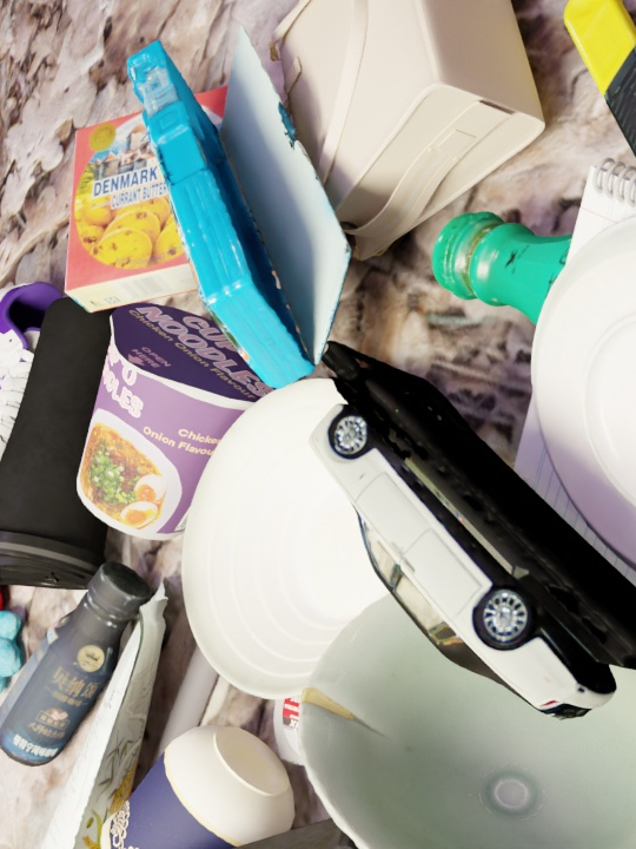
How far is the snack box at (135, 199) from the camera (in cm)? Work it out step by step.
Edges: (226, 86), (87, 310)
True size ≈ 19.2 cm
Size in pixels = √((226 - 87)² + (310 - 86)²) = 264 px
Focal length ≈ 1080 px
Depth = focal length · true size / size in pixels = 1080 · 19.2 / 264 = 78.5 cm
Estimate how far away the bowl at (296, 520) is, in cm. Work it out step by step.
Edges: (244, 413), (304, 686)
True size ≈ 15.6 cm
Size in pixels = √((304 - 244)² + (686 - 413)²) = 280 px
Depth = focal length · true size / size in pixels = 1080 · 15.6 / 280 = 60.2 cm
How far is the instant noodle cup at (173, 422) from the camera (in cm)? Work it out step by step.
Edges: (199, 314), (151, 539)
True size ≈ 15.0 cm
Size in pixels = √((199 - 151)² + (539 - 314)²) = 230 px
Depth = focal length · true size / size in pixels = 1080 · 15.0 / 230 = 70.4 cm
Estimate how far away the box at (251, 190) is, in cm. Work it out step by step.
Edges: (160, 43), (274, 389)
True size ≈ 21.8 cm
Size in pixels = √((274 - 160)² + (389 - 43)²) = 364 px
Depth = focal length · true size / size in pixels = 1080 · 21.8 / 364 = 64.7 cm
